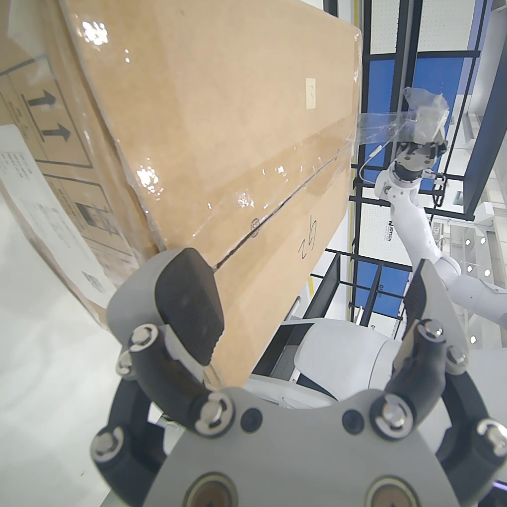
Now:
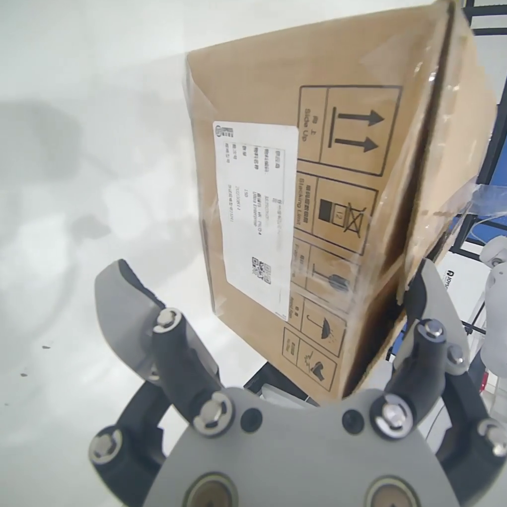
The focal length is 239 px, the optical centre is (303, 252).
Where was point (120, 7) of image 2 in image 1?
out of view
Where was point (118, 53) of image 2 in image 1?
out of view
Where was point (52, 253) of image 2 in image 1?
out of view
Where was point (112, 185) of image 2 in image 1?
out of view
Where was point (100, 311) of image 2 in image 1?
out of view
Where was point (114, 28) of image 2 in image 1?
out of view
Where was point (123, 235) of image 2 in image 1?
out of view
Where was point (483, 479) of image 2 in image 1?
on the gripper
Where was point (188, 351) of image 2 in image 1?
on the gripper
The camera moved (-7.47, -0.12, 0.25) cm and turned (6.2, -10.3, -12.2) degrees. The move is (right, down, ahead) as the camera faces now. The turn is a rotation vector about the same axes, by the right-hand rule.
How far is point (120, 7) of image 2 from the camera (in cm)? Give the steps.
In image 1: out of view, so can't triangulate
Estimated depth ≈ 11.5 cm
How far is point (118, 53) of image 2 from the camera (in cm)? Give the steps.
In image 1: out of view, so can't triangulate
Estimated depth ≈ 12.3 cm
